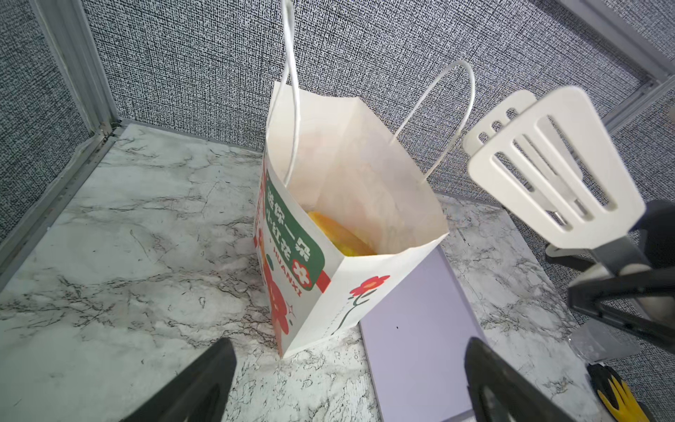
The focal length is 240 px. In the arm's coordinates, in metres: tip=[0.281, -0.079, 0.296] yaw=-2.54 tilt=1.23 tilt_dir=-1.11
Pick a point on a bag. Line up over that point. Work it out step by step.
Bag: at (357, 179)
Where the gripper would land: (261, 412)
Error right in the picture: about 0.057 m
Error up in the picture: about 0.230 m
Picture right, in the arm's axes = (cos(yaw), sin(yaw)) = (cos(-2.54), sin(-2.54)) = (-0.824, -0.566)
Picture up, in the arm's axes = (-sin(yaw), cos(yaw)) = (0.566, -0.824)
Move = error right * picture right + error up * picture up = 0.057 * (-0.824, -0.566) + 0.230 * (0.566, -0.824) = (0.083, -0.222) m
Target = tip + move = (0.281, -0.079) + (0.083, -0.222) = (0.364, -0.301) m
Length of the move = sqrt(0.083^2 + (-0.222)^2) = 0.237 m
Already lined up (within 0.02 m)? 0.237 >= 0.02, so no
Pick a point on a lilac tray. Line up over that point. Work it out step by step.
Lilac tray: at (418, 328)
Where the gripper would land: (261, 412)
Error right in the picture: about 0.253 m
Error up in the picture: about 0.118 m
Picture right, in the arm's axes = (cos(yaw), sin(yaw)) = (cos(-2.54), sin(-2.54)) = (-0.824, -0.566)
Picture up, in the arm's axes = (-sin(yaw), cos(yaw)) = (0.566, -0.824)
Move = error right * picture right + error up * picture up = 0.253 * (-0.824, -0.566) + 0.118 * (0.566, -0.824) = (-0.142, -0.240) m
Target = tip + move = (0.281, -0.079) + (-0.142, -0.240) = (0.139, -0.319) m
Length of the move = sqrt((-0.142)^2 + (-0.240)^2) = 0.279 m
Already lined up (within 0.02 m)? 0.279 >= 0.02, so no
